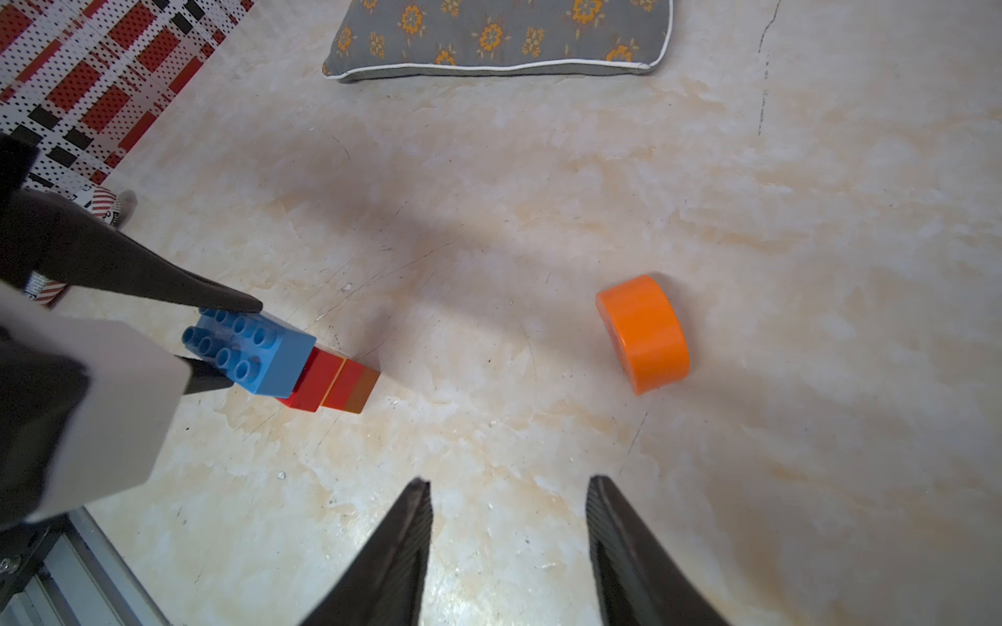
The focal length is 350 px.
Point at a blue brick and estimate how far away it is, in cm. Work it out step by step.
Pixel: (252, 344)
Opposite edges: (197, 323), (300, 373)
Apparent span = sqrt((300 - 197)^2 + (373 - 323)^2) = 114 px
Real span ≈ 5.8 cm
Distance from the camera = focal length * real span / apparent span = 350 * 5.8 / 114 = 17.8 cm
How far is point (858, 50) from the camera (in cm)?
26.4
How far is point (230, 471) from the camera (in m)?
0.271
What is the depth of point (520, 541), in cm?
20.4
